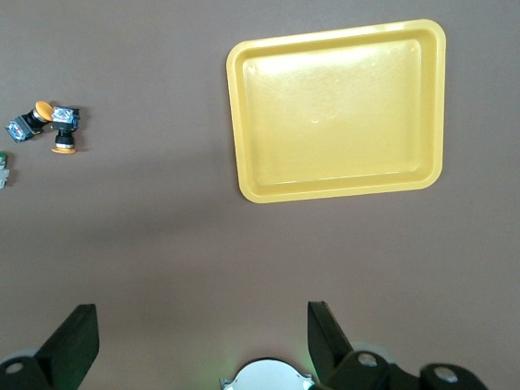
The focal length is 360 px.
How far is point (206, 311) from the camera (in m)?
0.70
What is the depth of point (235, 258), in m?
0.67
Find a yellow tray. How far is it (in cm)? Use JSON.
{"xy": [338, 110], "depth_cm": 58.9}
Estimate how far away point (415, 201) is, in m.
0.62
